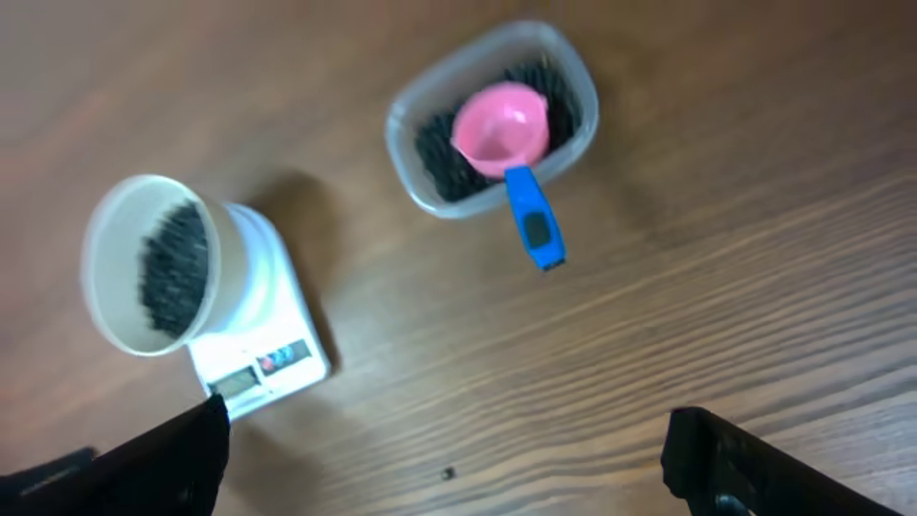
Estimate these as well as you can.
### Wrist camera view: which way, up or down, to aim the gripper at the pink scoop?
Up

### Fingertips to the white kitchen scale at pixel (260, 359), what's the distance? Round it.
About 0.44 metres

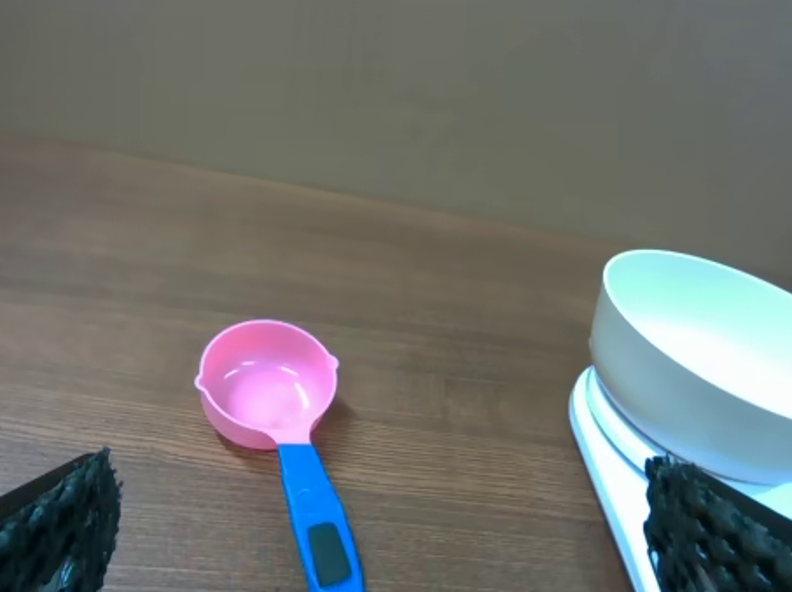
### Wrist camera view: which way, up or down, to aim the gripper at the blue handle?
Down

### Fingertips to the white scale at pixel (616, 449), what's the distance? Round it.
About 0.27 metres

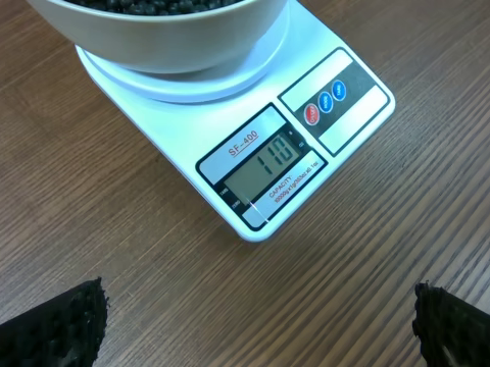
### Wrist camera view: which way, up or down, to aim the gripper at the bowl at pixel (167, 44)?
Up

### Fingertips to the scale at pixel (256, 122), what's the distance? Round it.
About 0.14 metres

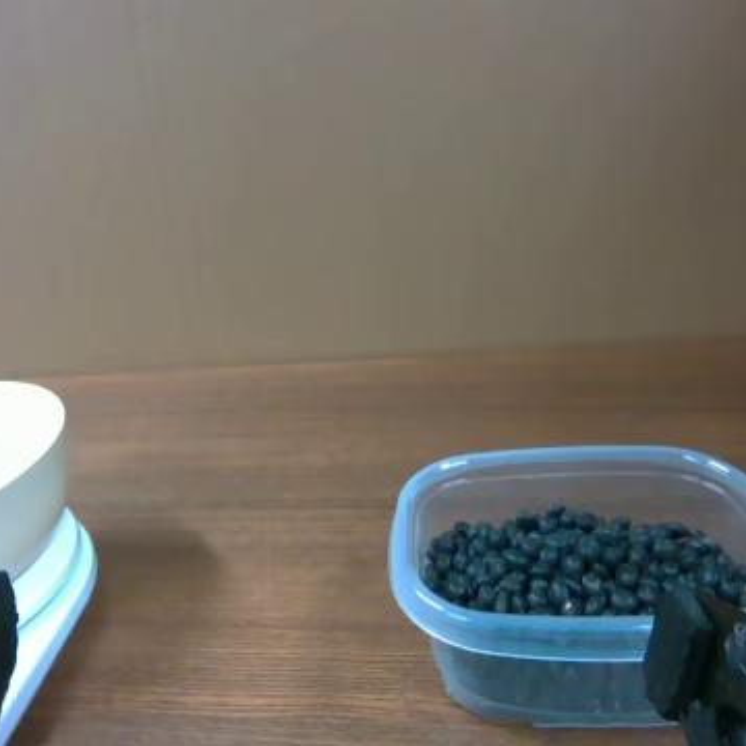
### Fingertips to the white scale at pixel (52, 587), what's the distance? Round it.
About 0.30 metres

